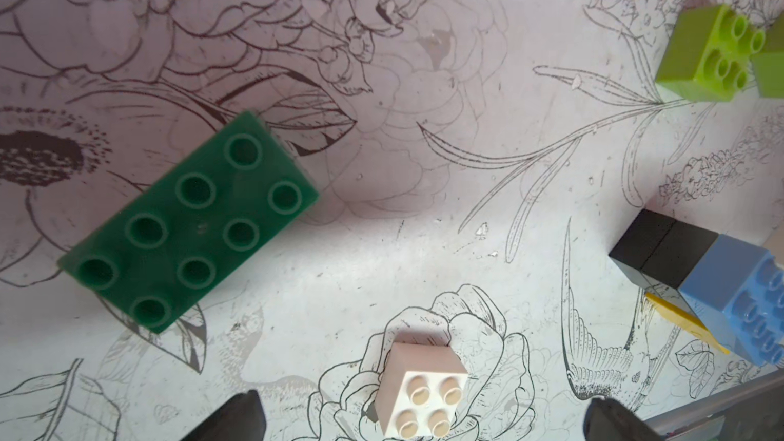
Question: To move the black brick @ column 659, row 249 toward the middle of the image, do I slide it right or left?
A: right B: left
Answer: B: left

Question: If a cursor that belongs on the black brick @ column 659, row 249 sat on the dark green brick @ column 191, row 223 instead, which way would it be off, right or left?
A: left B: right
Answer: A: left

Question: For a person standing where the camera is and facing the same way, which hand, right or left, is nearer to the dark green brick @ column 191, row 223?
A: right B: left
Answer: B: left

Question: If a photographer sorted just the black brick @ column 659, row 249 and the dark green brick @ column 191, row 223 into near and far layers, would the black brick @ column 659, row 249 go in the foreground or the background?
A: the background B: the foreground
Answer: A: the background

